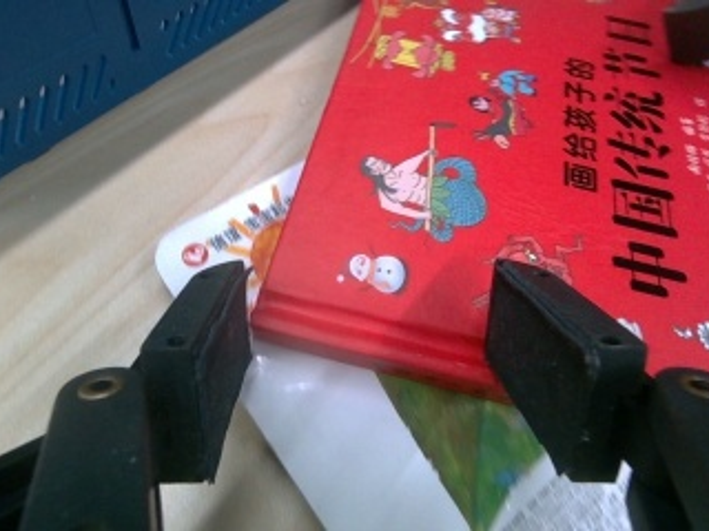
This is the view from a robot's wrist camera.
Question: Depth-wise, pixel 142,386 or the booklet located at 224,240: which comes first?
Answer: Pixel 142,386.

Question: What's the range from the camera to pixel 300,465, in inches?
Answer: 4.1 in.

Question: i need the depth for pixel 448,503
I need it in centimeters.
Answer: 10.4 cm.

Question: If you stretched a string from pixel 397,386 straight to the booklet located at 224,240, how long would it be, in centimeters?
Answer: 6.0 cm.

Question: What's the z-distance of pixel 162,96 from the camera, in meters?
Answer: 0.160 m.

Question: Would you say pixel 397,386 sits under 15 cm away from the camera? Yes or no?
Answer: Yes.

